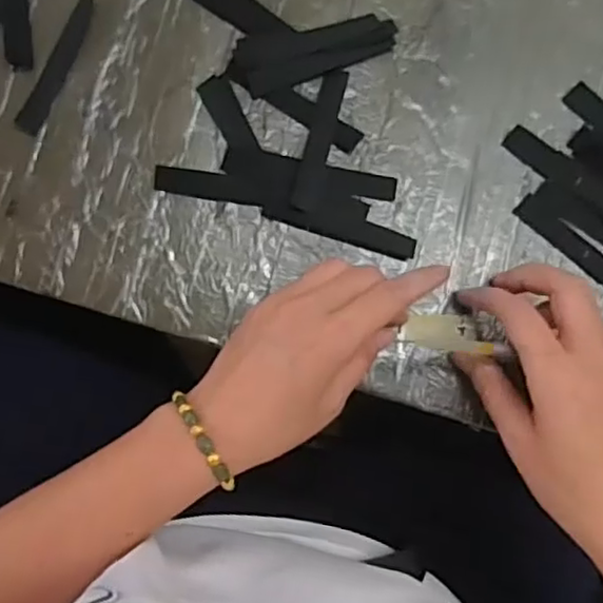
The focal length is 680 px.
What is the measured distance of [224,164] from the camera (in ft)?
1.322

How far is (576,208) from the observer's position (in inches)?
16.39

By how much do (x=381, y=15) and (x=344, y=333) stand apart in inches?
8.34

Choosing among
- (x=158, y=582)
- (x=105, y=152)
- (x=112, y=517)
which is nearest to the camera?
(x=158, y=582)

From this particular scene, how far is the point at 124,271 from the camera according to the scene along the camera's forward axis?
39.1 centimetres

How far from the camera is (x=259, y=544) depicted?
388 millimetres

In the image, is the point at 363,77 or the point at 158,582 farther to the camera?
the point at 363,77

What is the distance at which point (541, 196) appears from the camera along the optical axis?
0.415m

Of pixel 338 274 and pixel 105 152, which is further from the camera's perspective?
pixel 105 152

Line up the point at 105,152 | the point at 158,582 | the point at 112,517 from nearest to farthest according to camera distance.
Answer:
the point at 158,582 < the point at 112,517 < the point at 105,152

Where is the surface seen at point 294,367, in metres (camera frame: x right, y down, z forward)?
(-0.005, 0.032, 0.335)

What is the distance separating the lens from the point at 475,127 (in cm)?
41.9

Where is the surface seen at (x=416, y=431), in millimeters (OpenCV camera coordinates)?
(98, 113, 608)

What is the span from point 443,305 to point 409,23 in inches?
6.85

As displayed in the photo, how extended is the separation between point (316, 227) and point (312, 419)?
11.5 cm

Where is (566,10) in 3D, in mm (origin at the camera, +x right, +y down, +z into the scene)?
(160, -179, 431)

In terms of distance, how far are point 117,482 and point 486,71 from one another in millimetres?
320

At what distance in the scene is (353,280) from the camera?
0.355m

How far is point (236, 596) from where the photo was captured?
0.296 metres

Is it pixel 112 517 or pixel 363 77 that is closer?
pixel 112 517

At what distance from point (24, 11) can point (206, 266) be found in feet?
0.645

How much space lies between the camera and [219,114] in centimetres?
40.5

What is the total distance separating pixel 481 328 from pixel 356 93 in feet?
0.519
